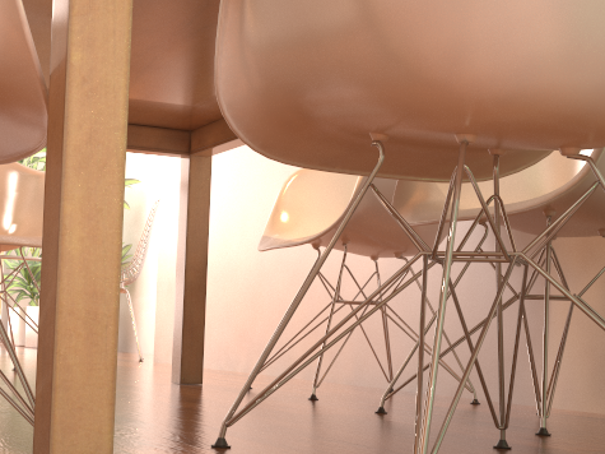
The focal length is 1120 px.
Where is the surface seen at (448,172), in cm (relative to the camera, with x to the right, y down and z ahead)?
(22, -8, 177)

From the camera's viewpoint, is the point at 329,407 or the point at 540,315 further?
the point at 540,315

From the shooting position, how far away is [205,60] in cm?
261

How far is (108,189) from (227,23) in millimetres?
347

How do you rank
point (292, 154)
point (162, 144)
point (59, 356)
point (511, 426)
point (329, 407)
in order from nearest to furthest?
1. point (59, 356)
2. point (292, 154)
3. point (511, 426)
4. point (329, 407)
5. point (162, 144)

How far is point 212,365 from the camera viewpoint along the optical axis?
515 cm

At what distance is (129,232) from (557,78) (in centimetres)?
742

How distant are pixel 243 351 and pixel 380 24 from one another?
3636 mm

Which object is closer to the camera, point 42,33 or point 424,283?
point 424,283

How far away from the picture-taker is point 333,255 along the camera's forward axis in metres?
4.23

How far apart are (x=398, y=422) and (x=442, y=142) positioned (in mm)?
869

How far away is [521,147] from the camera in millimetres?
1476

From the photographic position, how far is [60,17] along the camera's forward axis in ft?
4.28

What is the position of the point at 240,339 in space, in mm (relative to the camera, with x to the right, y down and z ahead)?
(-273, 493, 4898)

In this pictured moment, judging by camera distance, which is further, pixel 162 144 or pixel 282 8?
pixel 162 144

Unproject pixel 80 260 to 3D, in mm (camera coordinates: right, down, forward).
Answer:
(-251, 38, 1257)

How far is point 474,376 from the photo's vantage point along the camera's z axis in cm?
341

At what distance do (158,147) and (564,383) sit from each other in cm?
136

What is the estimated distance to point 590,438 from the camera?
209 centimetres

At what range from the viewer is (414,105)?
1344mm

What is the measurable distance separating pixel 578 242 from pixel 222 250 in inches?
92.2

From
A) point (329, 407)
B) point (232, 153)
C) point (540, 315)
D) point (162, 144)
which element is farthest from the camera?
point (232, 153)

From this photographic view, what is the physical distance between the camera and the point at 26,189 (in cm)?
393
